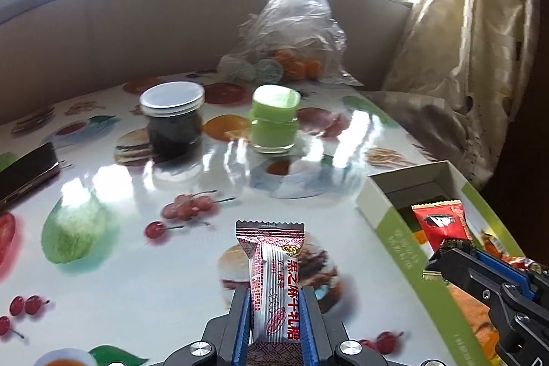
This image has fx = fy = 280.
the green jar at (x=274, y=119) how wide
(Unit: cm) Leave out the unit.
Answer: 5.0
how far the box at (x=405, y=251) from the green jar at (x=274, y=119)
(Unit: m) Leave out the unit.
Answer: 0.180
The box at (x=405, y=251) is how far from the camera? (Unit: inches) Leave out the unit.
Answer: 8.6
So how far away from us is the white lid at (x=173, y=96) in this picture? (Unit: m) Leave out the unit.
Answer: 0.261
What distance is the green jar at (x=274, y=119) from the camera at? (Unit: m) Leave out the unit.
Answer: 0.273
